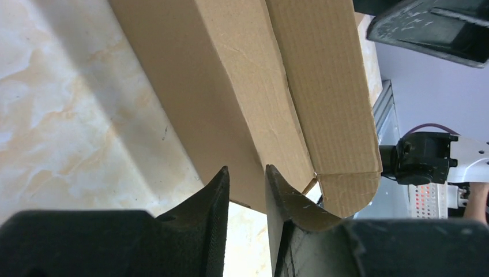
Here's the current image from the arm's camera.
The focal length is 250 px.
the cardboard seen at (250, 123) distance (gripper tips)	2.9 cm
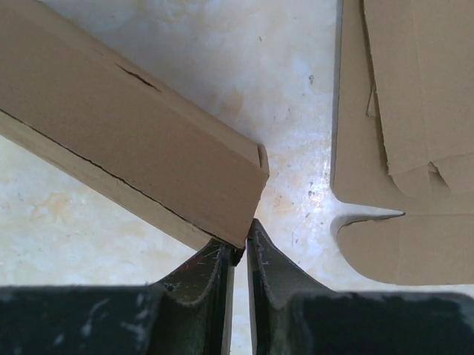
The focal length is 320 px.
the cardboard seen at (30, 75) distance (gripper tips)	10.9 cm
